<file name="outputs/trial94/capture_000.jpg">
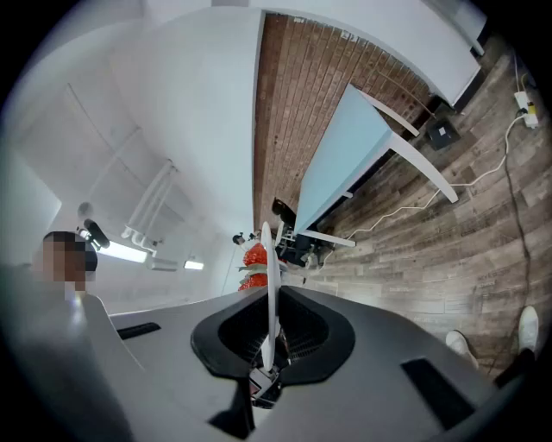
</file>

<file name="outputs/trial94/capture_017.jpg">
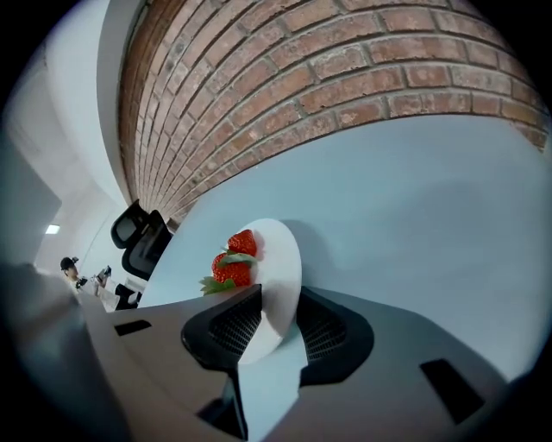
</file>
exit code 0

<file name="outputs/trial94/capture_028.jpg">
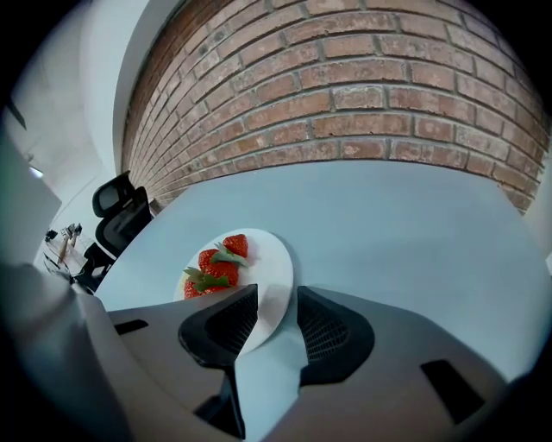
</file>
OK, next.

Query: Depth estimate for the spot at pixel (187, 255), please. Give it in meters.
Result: 0.21 meters from the camera.
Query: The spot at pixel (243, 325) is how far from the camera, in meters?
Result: That's 0.08 meters.
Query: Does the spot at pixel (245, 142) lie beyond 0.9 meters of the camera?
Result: no
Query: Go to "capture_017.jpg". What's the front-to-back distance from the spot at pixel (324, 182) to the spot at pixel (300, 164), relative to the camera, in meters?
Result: It's 0.07 meters farther away.
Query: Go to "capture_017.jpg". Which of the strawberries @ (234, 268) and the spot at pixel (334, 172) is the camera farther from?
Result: The spot at pixel (334, 172) is more distant.
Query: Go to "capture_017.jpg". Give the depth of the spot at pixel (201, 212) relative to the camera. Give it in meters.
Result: The spot at pixel (201, 212) sits about 0.46 meters away.
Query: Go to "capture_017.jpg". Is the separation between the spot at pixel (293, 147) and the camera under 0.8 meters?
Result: yes
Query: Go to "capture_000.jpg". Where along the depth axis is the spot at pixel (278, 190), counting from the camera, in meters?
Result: About 2.06 meters from the camera.
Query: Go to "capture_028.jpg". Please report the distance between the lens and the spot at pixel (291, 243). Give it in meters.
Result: 0.16 meters from the camera.
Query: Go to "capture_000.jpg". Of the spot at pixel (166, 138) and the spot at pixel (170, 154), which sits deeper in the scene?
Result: the spot at pixel (170, 154)
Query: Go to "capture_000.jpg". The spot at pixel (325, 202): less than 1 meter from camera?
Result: yes
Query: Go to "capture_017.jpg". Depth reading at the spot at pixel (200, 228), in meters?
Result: I'd say 0.36 meters.
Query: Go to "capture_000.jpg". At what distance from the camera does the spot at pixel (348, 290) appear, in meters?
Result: 1.27 meters, roughly.
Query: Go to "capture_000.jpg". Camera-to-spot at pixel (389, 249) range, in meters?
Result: Its depth is about 0.89 meters.
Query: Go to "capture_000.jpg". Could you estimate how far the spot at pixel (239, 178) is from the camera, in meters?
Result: The spot at pixel (239, 178) sits about 1.78 meters away.
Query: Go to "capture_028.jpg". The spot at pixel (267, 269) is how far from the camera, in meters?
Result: Maybe 0.13 meters.
